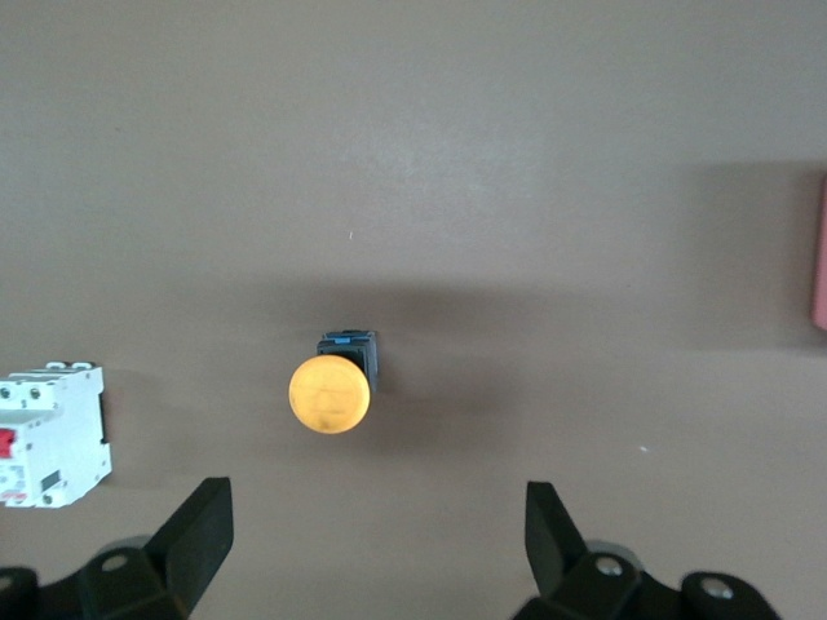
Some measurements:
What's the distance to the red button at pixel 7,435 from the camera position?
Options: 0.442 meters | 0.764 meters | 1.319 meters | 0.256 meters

0.256 meters

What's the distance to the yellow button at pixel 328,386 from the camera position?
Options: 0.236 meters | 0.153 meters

0.236 meters

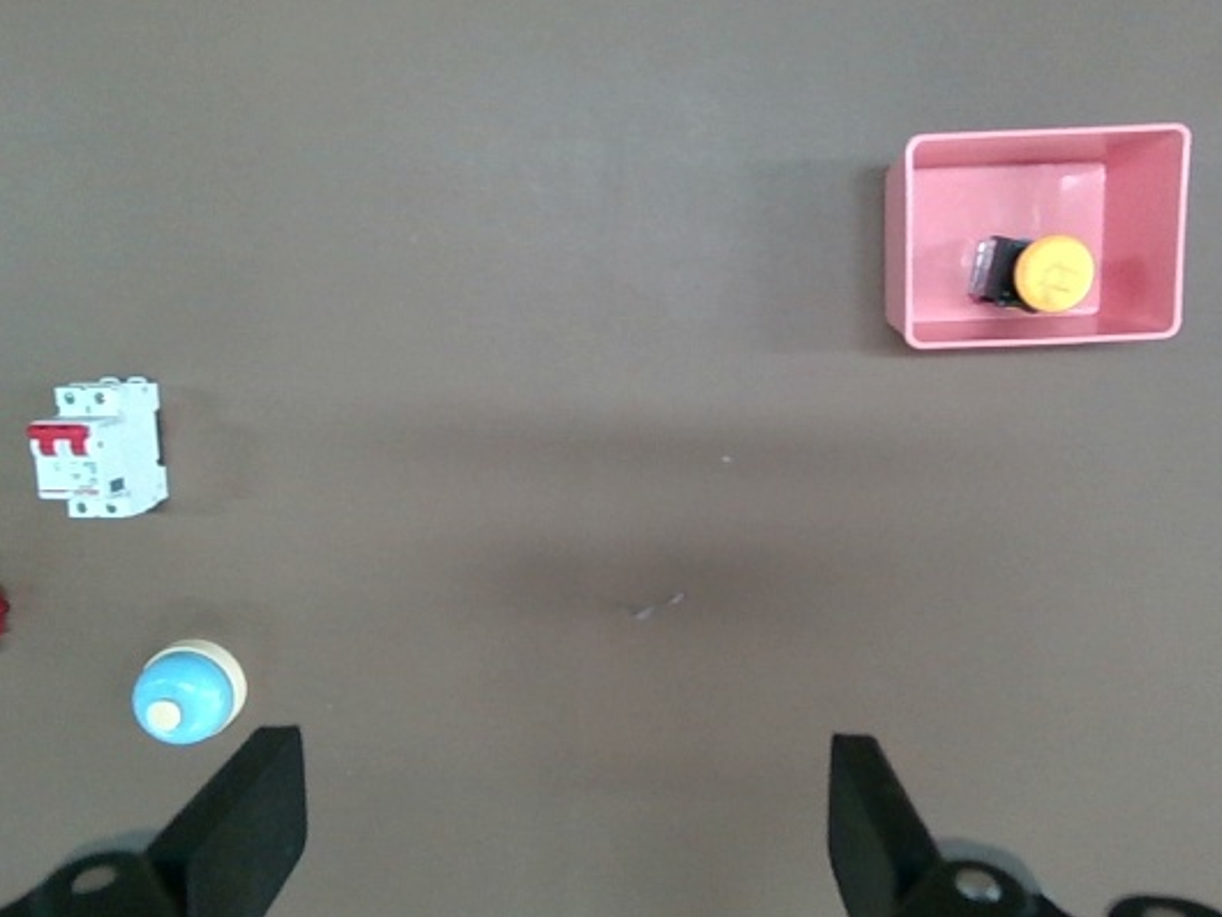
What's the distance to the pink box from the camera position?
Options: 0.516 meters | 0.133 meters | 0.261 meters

0.516 meters

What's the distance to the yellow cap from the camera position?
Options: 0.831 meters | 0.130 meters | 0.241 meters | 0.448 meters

0.448 meters

